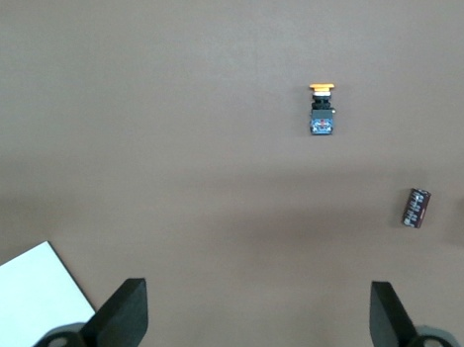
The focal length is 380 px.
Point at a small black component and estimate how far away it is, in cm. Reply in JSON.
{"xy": [419, 197], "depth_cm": 62.8}
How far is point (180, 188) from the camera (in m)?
0.651
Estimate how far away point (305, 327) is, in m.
0.687
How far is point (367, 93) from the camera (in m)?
0.629
